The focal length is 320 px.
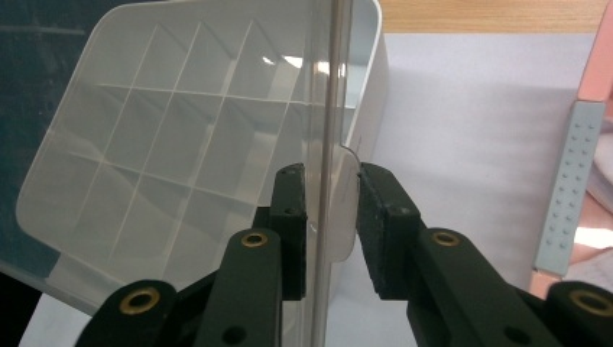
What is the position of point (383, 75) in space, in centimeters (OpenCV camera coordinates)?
(5.8, -7.2, 23.1)

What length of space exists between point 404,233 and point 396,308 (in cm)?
17.0

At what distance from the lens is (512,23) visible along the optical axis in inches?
10.19

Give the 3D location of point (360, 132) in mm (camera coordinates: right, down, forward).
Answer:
(35, -26, 201)

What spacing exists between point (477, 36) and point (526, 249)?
0.166 metres

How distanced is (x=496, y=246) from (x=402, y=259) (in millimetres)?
168

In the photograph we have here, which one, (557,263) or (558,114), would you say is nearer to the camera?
(557,263)

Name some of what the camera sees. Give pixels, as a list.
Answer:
- lid (328,109)

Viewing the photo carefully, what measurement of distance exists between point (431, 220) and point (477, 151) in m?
0.061

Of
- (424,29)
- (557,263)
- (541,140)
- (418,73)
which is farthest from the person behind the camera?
(424,29)

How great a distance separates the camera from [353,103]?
268 mm

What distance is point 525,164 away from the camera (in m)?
0.213

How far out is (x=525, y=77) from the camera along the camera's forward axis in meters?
0.228

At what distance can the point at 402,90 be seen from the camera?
262mm

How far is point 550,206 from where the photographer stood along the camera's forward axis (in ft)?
0.436

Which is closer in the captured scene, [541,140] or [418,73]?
[541,140]

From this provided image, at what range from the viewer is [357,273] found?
23.5 centimetres

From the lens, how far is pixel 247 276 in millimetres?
60
